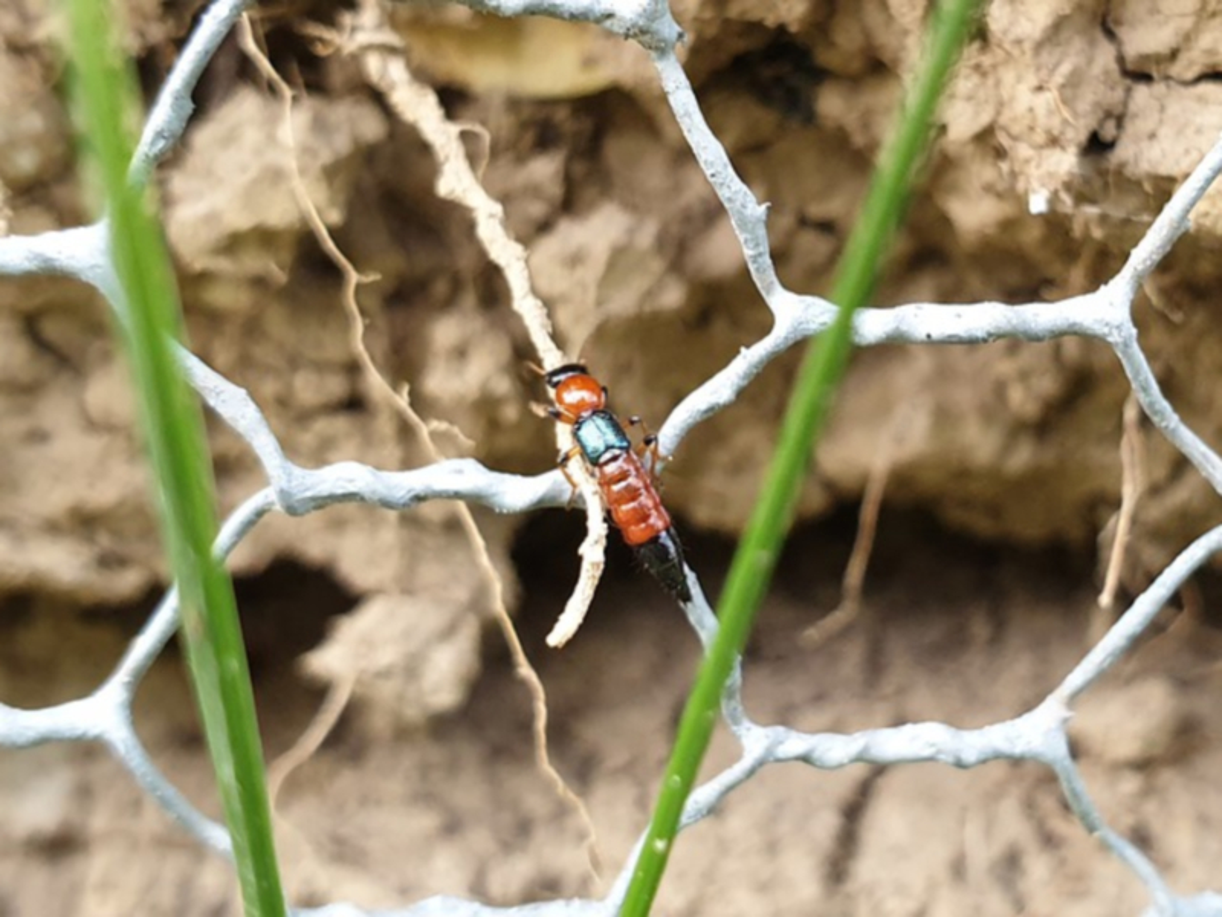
**Question:** Tell me the actual length of the insect perched on root.
**Answer:** 0.4 in

**Question:** Estimate how far from the lens the insect perched on root is.
A) 6.4 in
B) 3.2 in
C) 12.8 in
D) 25.4 in
**Answer:** B

